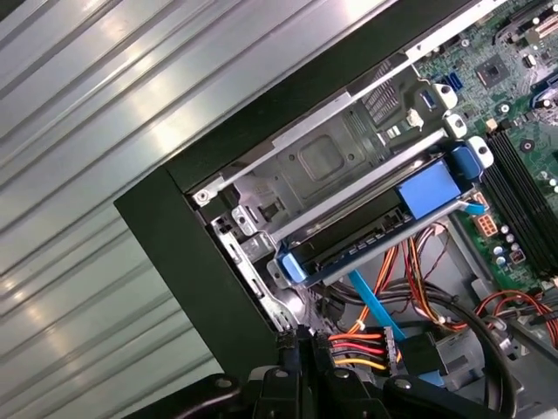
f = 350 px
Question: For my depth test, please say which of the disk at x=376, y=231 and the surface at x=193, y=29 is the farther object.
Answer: The surface at x=193, y=29

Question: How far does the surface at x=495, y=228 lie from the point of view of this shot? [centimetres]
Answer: 30 centimetres

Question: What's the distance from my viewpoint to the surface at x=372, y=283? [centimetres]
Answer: 34 centimetres

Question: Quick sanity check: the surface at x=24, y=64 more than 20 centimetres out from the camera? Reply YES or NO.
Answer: YES

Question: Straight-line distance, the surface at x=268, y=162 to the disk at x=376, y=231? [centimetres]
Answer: 18 centimetres

